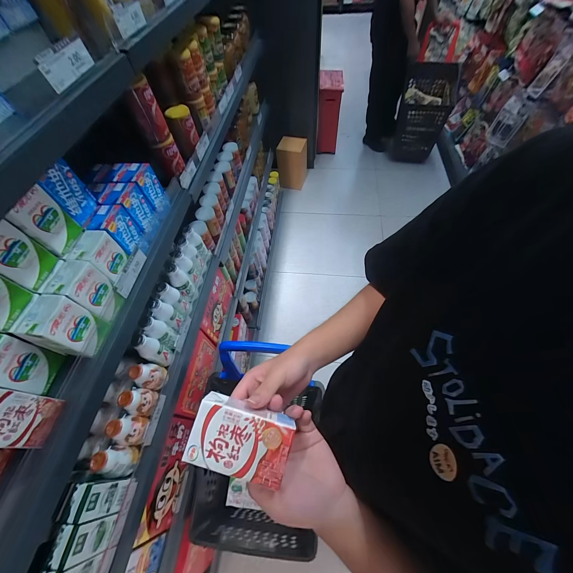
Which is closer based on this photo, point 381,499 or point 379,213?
point 381,499

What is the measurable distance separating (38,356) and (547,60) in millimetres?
2422

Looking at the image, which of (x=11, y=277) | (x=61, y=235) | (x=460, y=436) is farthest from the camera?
(x=61, y=235)

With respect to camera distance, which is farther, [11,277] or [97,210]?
[97,210]

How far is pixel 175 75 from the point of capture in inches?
26.60

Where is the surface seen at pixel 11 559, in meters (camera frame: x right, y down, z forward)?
(-0.462, 0.460, 0.435)

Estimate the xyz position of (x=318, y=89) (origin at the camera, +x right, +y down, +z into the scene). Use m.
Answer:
(0.231, -1.397, 1.836)

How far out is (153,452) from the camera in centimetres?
64.0

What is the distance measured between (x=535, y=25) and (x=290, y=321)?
7.058 ft

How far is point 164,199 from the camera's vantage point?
0.60 m

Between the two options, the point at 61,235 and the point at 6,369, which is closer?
the point at 6,369

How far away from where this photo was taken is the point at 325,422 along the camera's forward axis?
1.544 feet

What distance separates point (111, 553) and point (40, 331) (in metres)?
0.48

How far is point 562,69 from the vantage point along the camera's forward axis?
1.29 m

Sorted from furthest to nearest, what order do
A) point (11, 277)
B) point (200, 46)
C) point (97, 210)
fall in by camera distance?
point (200, 46) → point (97, 210) → point (11, 277)

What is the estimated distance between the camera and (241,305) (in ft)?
4.23

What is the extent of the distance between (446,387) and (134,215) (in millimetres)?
583

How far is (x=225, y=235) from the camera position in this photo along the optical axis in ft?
3.35

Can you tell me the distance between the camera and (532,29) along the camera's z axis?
1.46 metres

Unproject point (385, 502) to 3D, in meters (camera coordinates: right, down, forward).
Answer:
(0.113, 0.246, 0.294)

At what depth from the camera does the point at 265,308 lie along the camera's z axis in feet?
5.05

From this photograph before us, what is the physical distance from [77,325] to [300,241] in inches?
61.44

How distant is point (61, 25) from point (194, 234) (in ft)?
1.51
